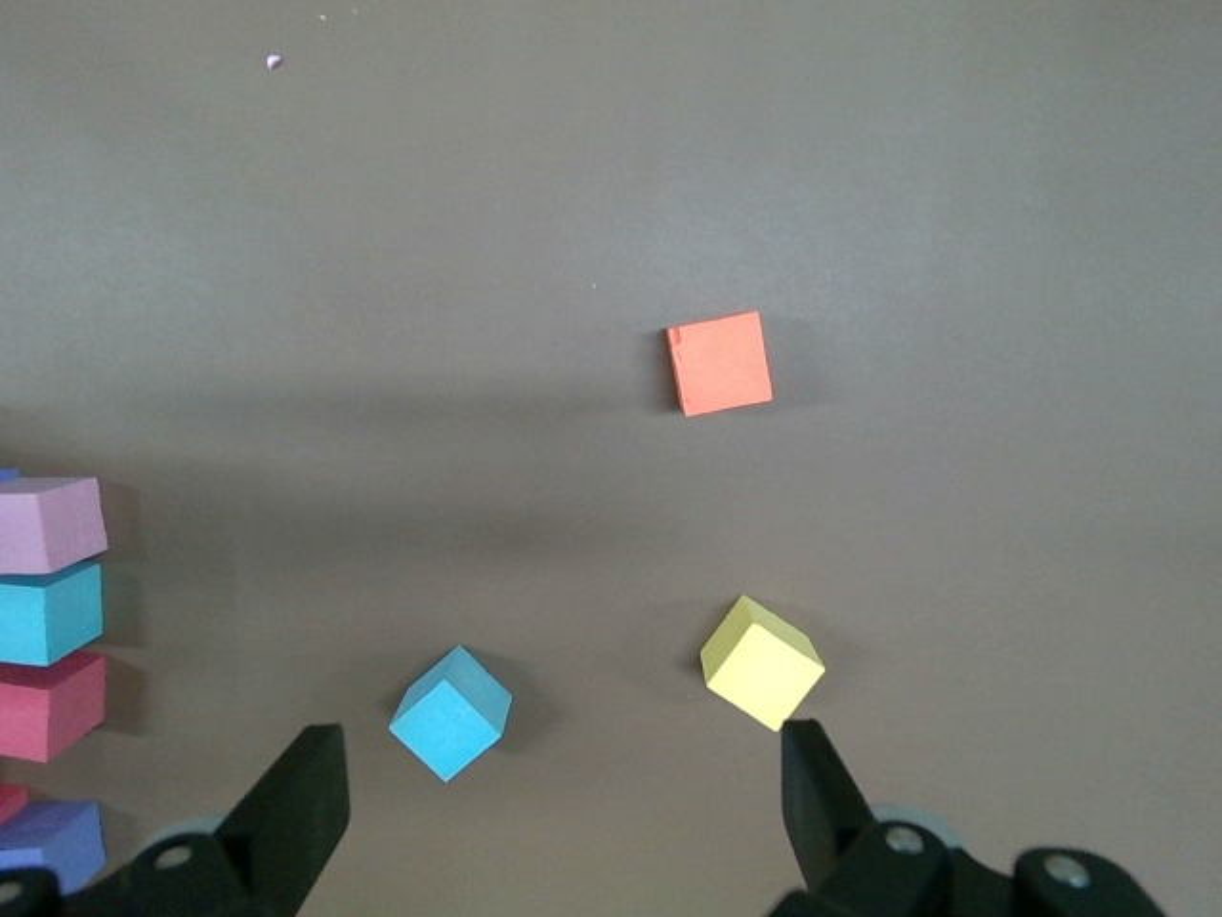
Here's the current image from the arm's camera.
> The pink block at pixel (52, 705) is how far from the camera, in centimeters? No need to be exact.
about 55 cm
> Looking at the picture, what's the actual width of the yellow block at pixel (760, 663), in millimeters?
about 78 mm
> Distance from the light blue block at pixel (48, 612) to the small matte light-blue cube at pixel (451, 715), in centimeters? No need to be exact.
about 30 cm
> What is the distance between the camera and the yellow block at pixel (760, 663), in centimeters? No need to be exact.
about 52 cm
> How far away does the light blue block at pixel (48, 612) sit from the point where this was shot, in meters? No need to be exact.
about 0.53 m
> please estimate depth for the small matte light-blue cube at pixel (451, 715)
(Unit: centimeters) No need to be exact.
about 54 cm
